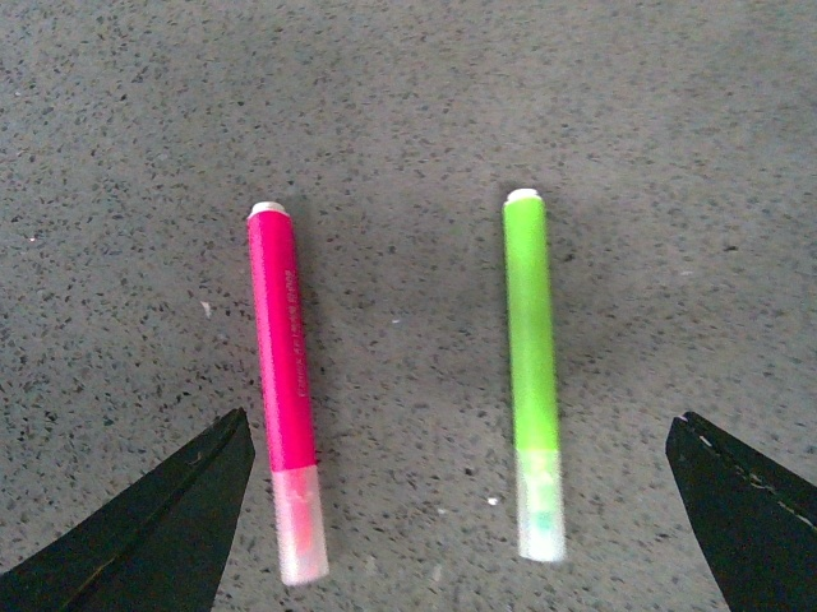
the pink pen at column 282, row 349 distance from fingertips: 9.0 centimetres
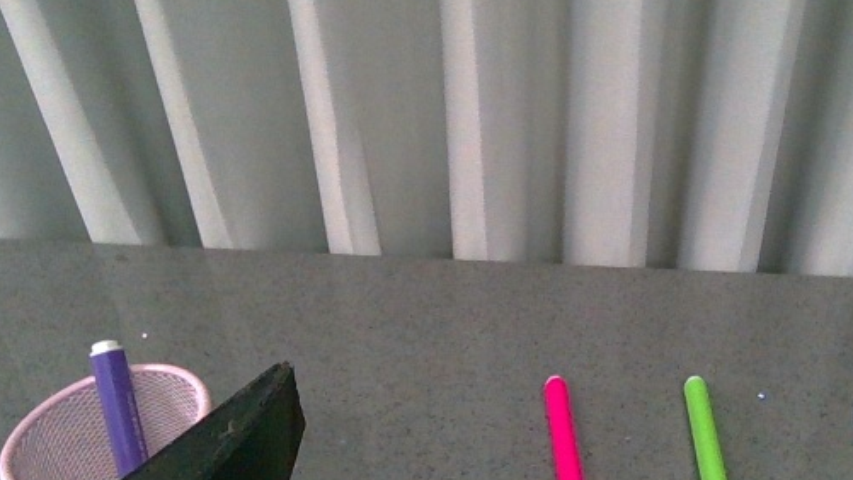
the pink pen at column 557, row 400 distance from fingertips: 37.8 centimetres
